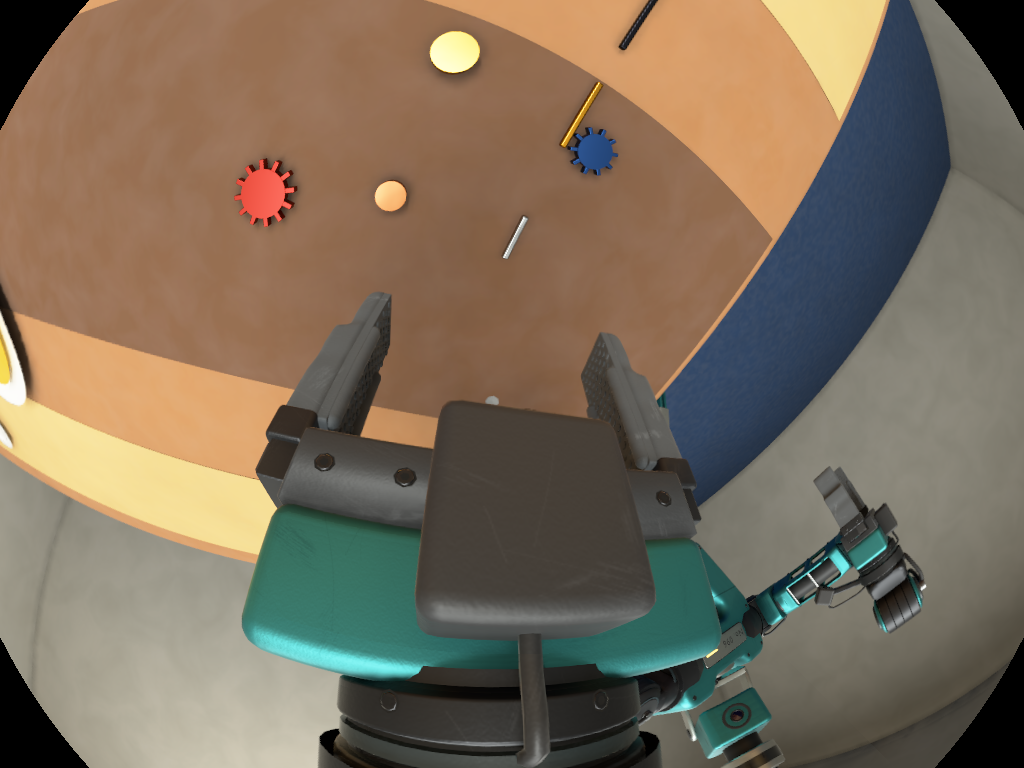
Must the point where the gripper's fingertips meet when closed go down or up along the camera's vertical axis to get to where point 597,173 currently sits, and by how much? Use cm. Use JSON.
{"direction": "up", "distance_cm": 12.1}

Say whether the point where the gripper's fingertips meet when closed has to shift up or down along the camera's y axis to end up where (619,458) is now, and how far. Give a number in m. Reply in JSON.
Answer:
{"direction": "down", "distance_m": 0.034}

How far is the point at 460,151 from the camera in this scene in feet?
0.59

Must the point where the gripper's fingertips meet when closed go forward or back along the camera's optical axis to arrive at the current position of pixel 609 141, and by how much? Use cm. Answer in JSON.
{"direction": "forward", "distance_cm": 2.8}

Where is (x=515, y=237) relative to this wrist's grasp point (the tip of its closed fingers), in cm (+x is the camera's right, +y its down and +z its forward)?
(1.1, -8.0, 6.8)

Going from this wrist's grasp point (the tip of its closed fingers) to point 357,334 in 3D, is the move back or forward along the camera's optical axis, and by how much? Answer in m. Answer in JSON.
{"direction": "back", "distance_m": 0.045}

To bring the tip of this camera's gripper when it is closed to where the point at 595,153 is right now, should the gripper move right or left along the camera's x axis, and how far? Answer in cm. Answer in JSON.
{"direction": "right", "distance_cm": 6.4}

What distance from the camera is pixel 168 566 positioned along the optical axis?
1175 millimetres

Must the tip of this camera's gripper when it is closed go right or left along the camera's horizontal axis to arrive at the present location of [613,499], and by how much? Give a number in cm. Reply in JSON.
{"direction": "right", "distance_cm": 2.4}

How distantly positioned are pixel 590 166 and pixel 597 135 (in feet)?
0.07

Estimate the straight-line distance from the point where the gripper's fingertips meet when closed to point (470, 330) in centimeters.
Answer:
12.3

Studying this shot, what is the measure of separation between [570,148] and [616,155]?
34 millimetres

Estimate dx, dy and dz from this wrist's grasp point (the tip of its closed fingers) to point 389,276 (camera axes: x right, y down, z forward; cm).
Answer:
(-7.9, -5.5, 7.1)

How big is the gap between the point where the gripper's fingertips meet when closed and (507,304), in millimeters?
116

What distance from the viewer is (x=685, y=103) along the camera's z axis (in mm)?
170

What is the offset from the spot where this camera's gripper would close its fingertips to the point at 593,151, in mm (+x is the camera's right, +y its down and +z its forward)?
(62, -132, 31)

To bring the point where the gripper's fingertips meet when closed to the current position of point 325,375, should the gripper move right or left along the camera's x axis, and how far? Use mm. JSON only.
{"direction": "left", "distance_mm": 48}

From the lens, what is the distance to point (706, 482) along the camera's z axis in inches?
106.47

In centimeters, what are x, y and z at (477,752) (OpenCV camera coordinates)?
(-0.5, 5.1, 2.7)
